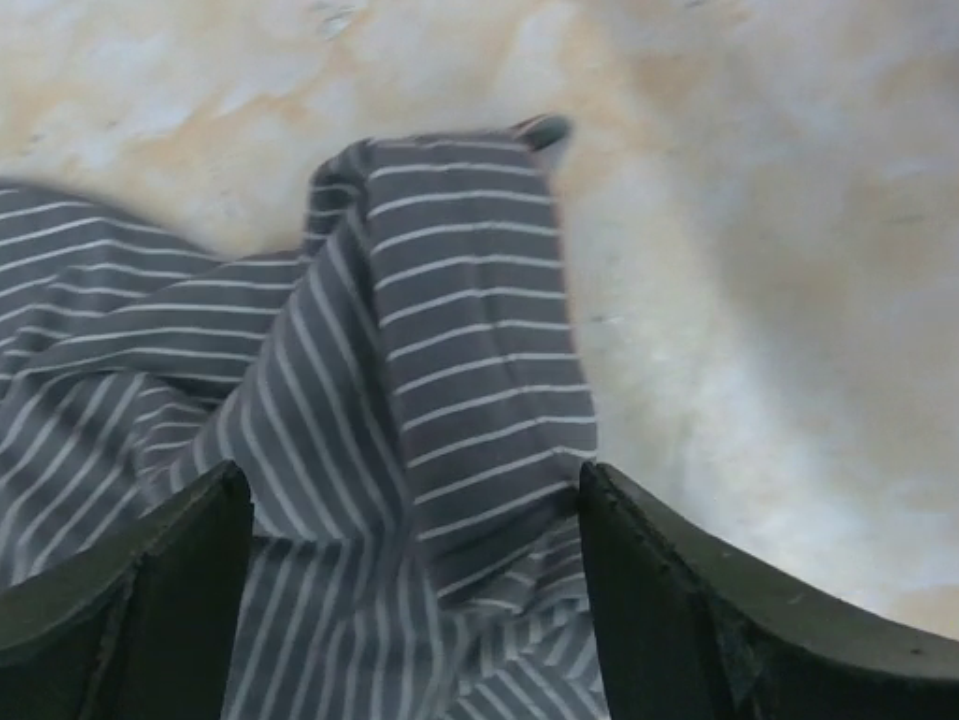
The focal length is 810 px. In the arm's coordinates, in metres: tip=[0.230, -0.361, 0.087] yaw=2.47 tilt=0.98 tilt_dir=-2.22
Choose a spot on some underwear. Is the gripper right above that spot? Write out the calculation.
Underwear: pixel (430, 363)
Where the gripper would land: (413, 486)
Gap right in the image ≈ 0.003 m
Gap up in the image ≈ 0.022 m
Image right, in the arm's axes = (cos(yaw), sin(yaw)) = (cos(2.47), sin(2.47)) = (-0.783, 0.622)
Image up, in the arm's axes = (-sin(yaw), cos(yaw)) = (-0.622, -0.783)
Move = gap right · image right + gap up · image up = 0.003 · (-0.783, 0.622) + 0.022 · (-0.622, -0.783) = (-0.016, -0.015) m
Target = tip + move = (0.230, -0.361) + (-0.016, -0.015) = (0.214, -0.376) m
Distance to move = √((-0.016)² + (-0.015)²) = 0.022 m
Lined up (within 0.02 m)? 0.022 ≥ 0.02, so no
